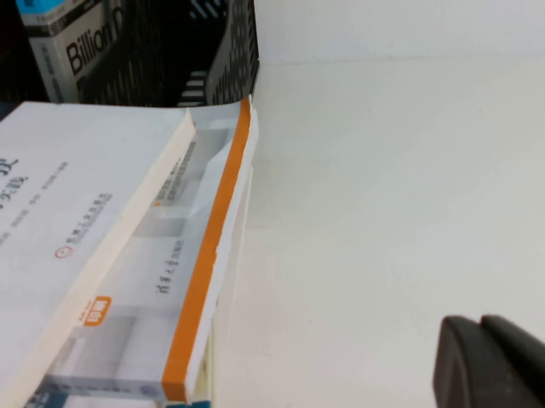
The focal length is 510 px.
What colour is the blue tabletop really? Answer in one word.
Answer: White
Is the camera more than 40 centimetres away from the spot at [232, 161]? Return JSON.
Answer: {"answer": false}
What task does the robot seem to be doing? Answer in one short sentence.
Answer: It may be handling or sorting the books, but the photo doesn't make the task certain.
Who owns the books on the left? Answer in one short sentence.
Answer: I can't tell from the photo who owns them.
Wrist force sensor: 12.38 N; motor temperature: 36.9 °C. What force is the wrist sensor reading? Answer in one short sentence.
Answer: The wrist force sensor reads 12.38 N.
